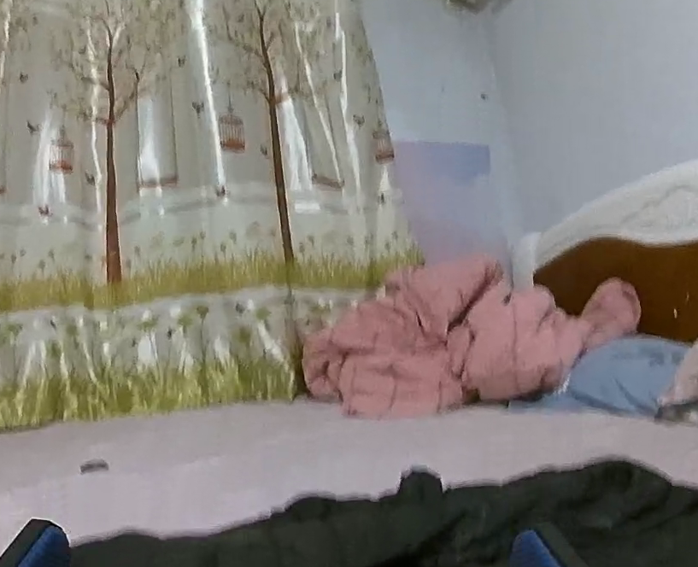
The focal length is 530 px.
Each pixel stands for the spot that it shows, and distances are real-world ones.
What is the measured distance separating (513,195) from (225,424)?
4.438 feet

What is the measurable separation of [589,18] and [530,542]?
5.974ft

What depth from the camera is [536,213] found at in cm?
180.9

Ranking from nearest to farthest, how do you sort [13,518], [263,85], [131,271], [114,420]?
[13,518] < [114,420] < [131,271] < [263,85]

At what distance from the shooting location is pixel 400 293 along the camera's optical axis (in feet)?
4.658

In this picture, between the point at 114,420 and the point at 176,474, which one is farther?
the point at 114,420

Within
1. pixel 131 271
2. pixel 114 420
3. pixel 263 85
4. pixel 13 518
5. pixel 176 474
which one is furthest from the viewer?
pixel 263 85

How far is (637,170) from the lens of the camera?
1352 millimetres

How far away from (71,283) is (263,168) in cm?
65.4

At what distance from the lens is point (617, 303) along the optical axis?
1.243 meters

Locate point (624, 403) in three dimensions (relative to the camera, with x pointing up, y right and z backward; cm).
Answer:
(-20.8, 54.0, -90.5)

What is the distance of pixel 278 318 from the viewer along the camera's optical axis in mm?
1474

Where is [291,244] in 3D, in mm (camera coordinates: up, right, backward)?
(118, -169, -1576)

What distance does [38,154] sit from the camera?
1327 millimetres

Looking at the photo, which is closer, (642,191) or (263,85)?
(642,191)

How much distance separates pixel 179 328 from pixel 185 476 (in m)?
0.745

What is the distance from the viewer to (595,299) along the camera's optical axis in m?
1.276

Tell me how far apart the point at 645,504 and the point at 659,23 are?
141.7cm

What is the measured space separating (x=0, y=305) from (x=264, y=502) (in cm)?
106.0

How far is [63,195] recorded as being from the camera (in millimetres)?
1375

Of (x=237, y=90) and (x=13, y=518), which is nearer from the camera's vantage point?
(x=13, y=518)

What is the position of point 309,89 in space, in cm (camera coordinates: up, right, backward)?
(65.9, -11.6, -169.0)

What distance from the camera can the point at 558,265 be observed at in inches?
64.97
